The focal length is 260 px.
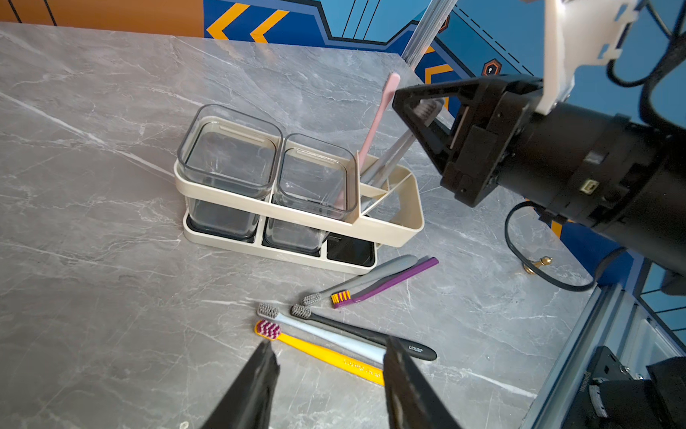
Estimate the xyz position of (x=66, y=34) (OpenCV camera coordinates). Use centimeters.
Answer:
(-38.4, -23.3, 33.0)

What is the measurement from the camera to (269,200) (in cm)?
21.7

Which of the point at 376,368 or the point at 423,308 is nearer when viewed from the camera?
the point at 376,368

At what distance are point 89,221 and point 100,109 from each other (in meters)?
0.150

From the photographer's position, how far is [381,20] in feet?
2.131

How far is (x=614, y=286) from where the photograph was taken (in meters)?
0.558

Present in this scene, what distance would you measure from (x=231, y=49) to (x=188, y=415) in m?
0.511

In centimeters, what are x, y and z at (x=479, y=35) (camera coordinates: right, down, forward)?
(34.5, -42.7, 65.8)

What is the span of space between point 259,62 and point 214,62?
0.083m

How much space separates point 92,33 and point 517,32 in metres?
0.818

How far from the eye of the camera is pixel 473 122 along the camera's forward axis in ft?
0.554

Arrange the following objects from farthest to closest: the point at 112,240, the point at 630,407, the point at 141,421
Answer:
the point at 630,407, the point at 112,240, the point at 141,421

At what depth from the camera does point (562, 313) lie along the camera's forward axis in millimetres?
456

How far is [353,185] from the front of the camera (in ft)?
0.826

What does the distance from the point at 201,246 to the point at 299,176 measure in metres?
0.132

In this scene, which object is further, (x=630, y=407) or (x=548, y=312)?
(x=548, y=312)

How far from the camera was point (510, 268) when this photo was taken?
1.513 ft

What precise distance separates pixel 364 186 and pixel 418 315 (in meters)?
0.187

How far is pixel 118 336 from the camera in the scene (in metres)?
0.209

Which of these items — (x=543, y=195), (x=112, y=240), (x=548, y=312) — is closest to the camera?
(x=543, y=195)

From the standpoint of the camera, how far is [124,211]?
25.6 cm

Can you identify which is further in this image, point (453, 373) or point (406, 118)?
point (453, 373)

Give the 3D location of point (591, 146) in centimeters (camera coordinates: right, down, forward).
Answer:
(13.3, -3.4, 14.4)
